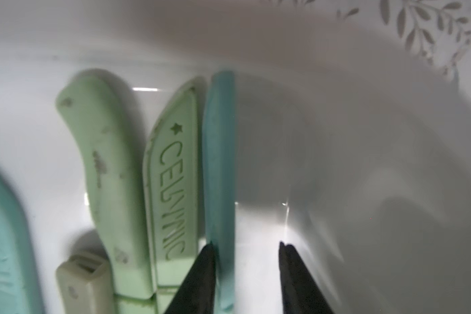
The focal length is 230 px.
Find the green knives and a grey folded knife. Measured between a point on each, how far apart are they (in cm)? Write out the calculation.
Green knives: at (103, 158), depth ≈ 7.5 cm
Grey folded knife: at (85, 290), depth ≈ 8.7 cm
Difference across the image ≈ 5.2 cm
Depth difference = 8.7 - 7.5 = 1.2 cm
Straight-line distance = sqrt(difference across the image^2 + depth difference^2) = sqrt(5.2^2 + 1.2^2) = 5.3 cm
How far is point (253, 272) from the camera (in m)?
0.111
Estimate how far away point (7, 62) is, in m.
0.071
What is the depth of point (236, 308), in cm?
11.6
